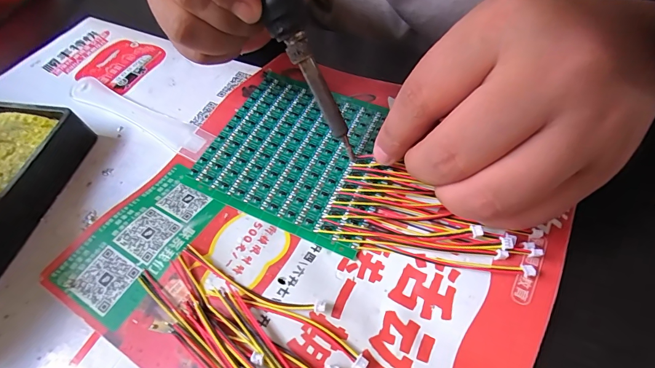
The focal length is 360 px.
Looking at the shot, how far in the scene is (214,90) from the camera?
23.9cm

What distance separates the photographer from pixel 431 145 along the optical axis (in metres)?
0.137

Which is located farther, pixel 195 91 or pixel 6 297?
pixel 195 91

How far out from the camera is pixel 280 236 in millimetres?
175

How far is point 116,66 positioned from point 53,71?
0.047m

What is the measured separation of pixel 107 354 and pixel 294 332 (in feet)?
0.259

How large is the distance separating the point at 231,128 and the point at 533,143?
6.06 inches

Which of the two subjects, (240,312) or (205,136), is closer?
(240,312)

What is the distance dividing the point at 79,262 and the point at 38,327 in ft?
0.100

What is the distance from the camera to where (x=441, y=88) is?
0.447 feet

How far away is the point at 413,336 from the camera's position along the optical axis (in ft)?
0.479

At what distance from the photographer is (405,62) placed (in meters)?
0.309

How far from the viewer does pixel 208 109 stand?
0.754 ft

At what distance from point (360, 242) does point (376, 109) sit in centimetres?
8.5

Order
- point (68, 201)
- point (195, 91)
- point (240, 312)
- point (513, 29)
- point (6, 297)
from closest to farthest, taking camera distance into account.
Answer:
point (513, 29), point (240, 312), point (6, 297), point (68, 201), point (195, 91)

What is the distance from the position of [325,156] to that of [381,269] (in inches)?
2.70

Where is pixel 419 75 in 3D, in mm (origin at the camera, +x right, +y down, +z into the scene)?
(37, -43, 142)

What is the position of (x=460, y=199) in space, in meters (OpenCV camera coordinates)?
(0.051, 0.006, 0.137)

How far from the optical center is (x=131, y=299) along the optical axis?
15.9cm

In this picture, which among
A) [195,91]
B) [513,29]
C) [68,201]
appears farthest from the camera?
[195,91]

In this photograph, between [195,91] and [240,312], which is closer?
[240,312]

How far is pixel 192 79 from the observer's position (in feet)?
0.817

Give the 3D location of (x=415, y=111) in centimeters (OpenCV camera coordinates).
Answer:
(3.5, -2.9, 14.4)
